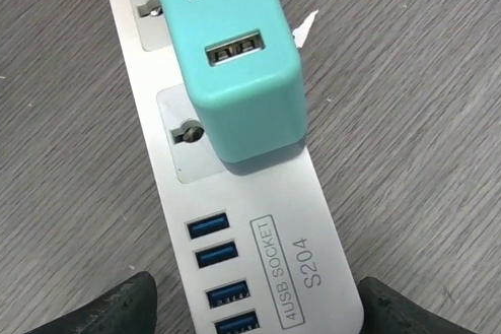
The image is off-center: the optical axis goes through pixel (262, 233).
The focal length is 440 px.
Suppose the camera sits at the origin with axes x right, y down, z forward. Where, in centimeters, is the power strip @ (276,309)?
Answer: 0.4, 2.1, 12.1
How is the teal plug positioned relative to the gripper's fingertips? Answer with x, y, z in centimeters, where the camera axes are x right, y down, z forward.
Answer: -0.3, -5.8, -5.6
